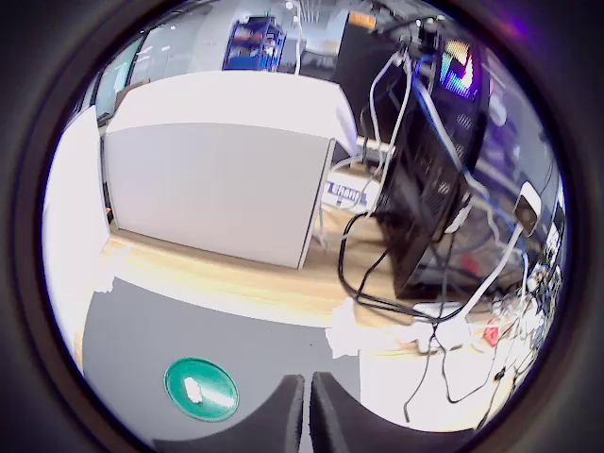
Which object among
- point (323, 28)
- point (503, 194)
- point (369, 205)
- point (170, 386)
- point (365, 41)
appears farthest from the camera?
point (323, 28)

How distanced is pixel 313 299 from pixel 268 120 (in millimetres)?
224

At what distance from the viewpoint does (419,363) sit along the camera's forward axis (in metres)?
0.271

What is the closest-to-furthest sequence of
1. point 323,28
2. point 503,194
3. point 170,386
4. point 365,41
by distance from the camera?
point 170,386, point 503,194, point 365,41, point 323,28

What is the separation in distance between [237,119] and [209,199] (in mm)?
110

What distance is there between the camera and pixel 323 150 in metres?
0.257

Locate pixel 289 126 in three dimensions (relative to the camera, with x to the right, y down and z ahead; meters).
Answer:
(-0.015, -0.105, 0.244)

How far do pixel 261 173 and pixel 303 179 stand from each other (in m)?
0.045

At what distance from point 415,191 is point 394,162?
10.1 centimetres

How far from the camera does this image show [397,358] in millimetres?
279

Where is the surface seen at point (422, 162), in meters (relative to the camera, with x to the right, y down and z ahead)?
(0.163, -0.099, 0.325)

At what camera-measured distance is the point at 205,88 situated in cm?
24.3

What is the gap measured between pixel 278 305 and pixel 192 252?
150 mm

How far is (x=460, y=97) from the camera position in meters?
0.205

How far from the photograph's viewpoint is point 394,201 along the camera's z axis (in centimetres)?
41.8

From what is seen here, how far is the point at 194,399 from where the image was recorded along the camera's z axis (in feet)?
0.614

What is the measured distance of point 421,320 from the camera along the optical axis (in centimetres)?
31.7

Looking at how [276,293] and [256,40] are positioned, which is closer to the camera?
[276,293]

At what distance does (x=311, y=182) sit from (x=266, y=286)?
0.480ft

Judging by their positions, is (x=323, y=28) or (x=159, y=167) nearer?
(x=159, y=167)

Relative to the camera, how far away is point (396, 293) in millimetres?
363

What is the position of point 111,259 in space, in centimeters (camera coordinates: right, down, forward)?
(-31.1, 4.0, 30.1)

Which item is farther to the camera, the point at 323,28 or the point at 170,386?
the point at 323,28
